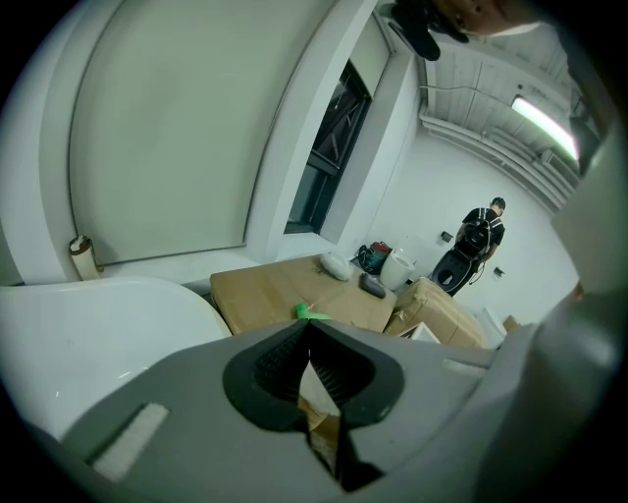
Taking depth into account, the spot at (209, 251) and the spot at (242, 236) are 197 mm apart.
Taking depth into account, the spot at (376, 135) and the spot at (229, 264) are 1463 mm apart.
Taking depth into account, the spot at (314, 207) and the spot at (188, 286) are 1267 mm apart.
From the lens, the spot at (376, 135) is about 1019 mm away.
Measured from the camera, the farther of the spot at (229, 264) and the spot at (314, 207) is the spot at (314, 207).
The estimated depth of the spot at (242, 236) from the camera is 789 mm.
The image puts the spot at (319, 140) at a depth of 1216 mm.
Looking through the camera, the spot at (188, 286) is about 485 mm away.
